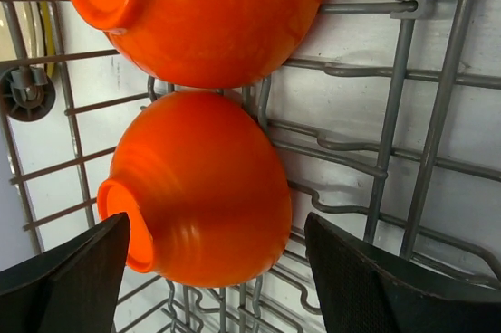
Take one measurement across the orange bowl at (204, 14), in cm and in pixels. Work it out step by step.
Actual span ~ 8.6 cm
Opposite edges: (81, 15), (314, 15)
Span in pixels = 314 - 81 = 233 px
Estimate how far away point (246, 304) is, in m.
0.236
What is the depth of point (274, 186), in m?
0.162
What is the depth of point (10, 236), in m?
0.579
